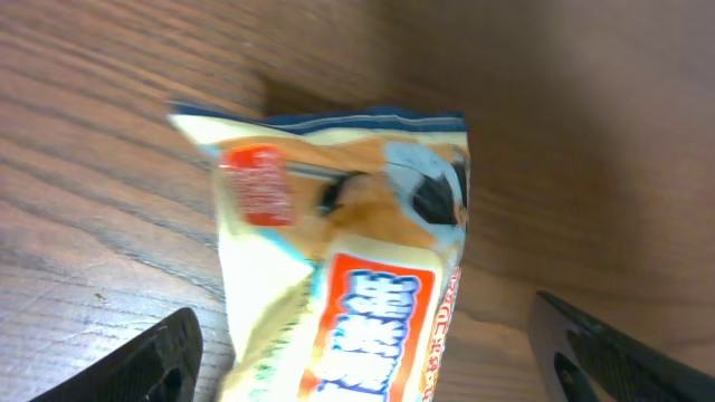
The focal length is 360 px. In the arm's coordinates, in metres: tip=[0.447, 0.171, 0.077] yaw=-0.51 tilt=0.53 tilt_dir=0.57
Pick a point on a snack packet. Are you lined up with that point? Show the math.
Snack packet: pixel (349, 325)
Where the gripper would land: (335, 310)
Offset right in the picture ~ 0.005 m
Offset up in the picture ~ -0.004 m
Picture right, in the arm's axes = (cos(yaw), sin(yaw)) = (cos(-0.51), sin(-0.51)) = (0.873, -0.488)
Picture up, in the arm's axes = (-sin(yaw), cos(yaw)) = (0.488, 0.873)
Move = offset right * picture right + offset up * picture up = 0.005 * (0.873, -0.488) + (-0.004) * (0.488, 0.873) = (0.002, -0.006) m
Goal = tip + move = (0.447, 0.171) + (0.002, -0.006) = (0.449, 0.165) m
Distance to move = sqrt(0.002**2 + (-0.006)**2) = 0.006 m
Lined up (within 0.02 m)? 0.006 < 0.02, so yes
